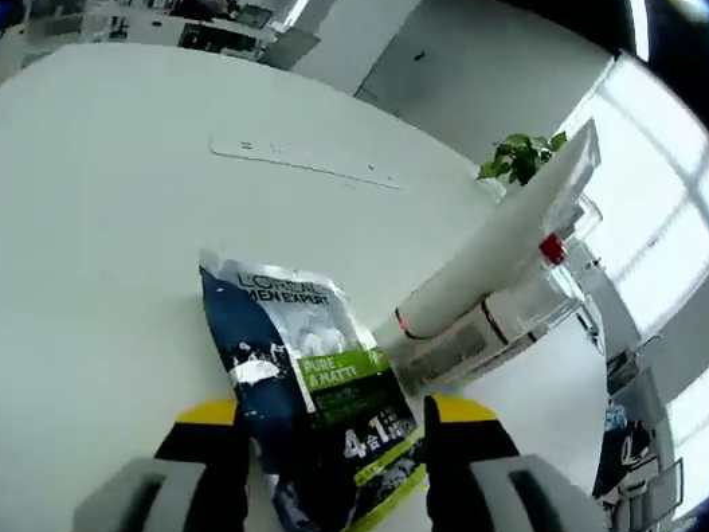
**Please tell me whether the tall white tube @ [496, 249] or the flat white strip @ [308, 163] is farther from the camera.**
The flat white strip.

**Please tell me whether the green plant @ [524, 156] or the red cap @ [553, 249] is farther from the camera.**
The green plant.

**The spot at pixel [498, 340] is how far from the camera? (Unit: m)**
Around 0.127 m.

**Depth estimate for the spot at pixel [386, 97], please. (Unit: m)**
Around 2.826 m.

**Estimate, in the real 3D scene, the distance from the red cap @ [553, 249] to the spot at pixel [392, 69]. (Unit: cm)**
Around 344.2 cm.

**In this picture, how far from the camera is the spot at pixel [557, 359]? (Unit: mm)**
Around 370 mm.

